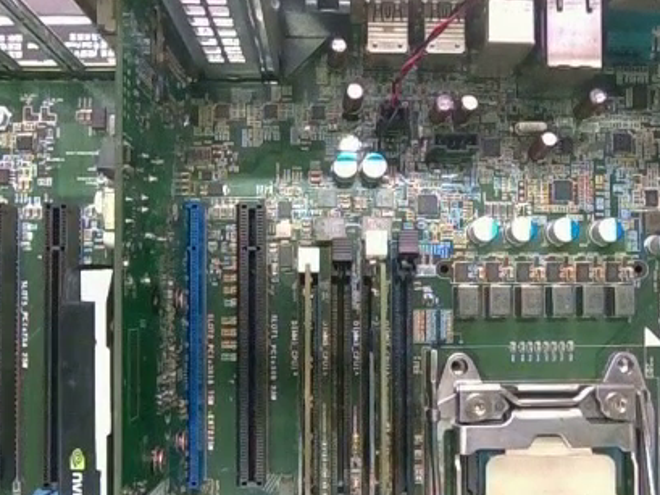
camera depth of the silver CPU socket located at (551, 486): 20 cm
camera depth of the surface at (497, 0): 19 cm
camera depth of the surface at (229, 265): 21 cm
camera depth of the surface at (241, 87): 22 cm
camera depth of the surface at (433, 94): 22 cm
camera depth of the surface at (330, 47): 21 cm
distance from camera to the surface at (614, 447): 20 cm
dist the silver CPU socket located at (551, 486) to the surface at (497, 0): 15 cm
